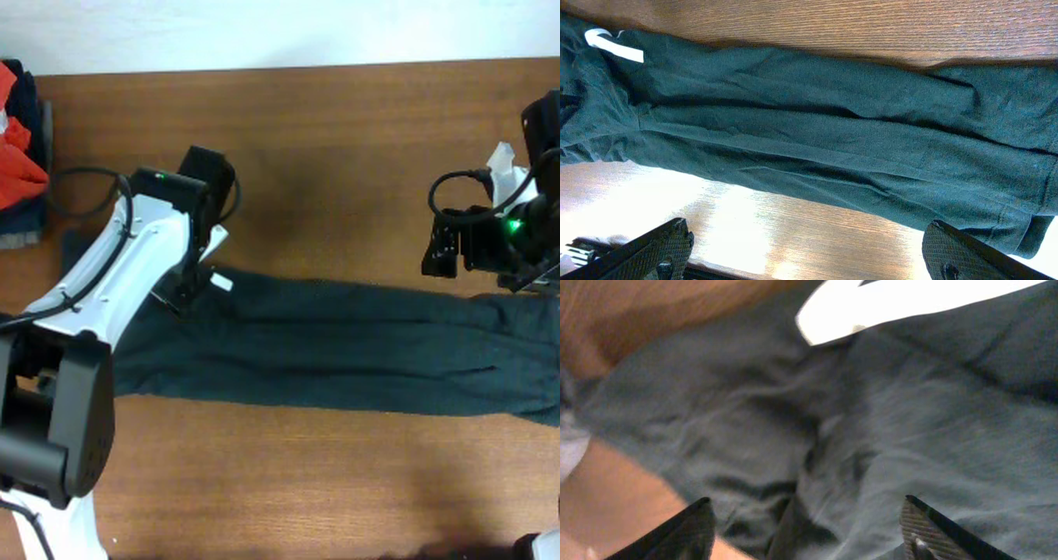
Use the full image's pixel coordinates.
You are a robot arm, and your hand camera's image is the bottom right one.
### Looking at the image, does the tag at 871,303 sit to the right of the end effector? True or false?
true

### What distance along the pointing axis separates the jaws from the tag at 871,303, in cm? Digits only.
3.4

